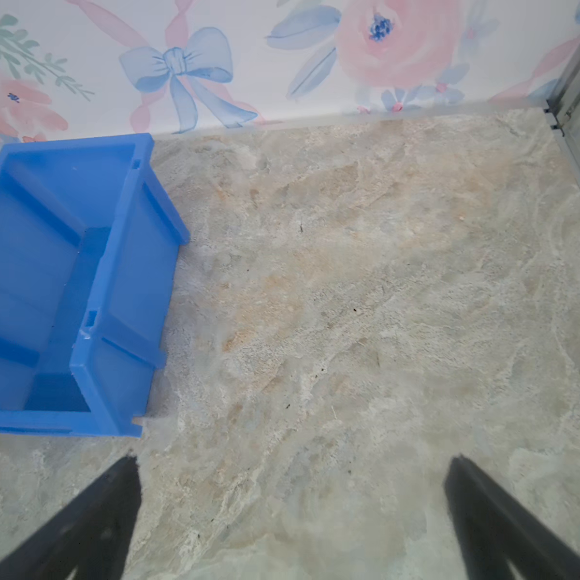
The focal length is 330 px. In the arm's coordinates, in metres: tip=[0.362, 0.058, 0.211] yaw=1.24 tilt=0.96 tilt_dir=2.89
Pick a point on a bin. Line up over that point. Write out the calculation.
Bin: pixel (4, 261)
Going straight down, the gripper lands at: (319, 472)
Gap right in the picture ≈ -0.286 m
Gap up in the picture ≈ 0.166 m
Picture right, in the arm's axes = (cos(yaw), sin(yaw)) = (cos(1.24), sin(1.24)) = (0.325, 0.946)
Picture up, in the arm's axes = (-sin(yaw), cos(yaw)) = (-0.946, 0.325)
Move = gap right * picture right + gap up * picture up = -0.286 * (0.325, 0.946) + 0.166 * (-0.946, 0.325) = (-0.250, -0.217) m
Target = tip + move = (0.362, 0.058) + (-0.250, -0.217) = (0.112, -0.159) m
Distance to move = sqrt((-0.250)^2 + (-0.217)^2) = 0.331 m
Lined up already (within 0.02 m)? 0.331 >= 0.02, so no
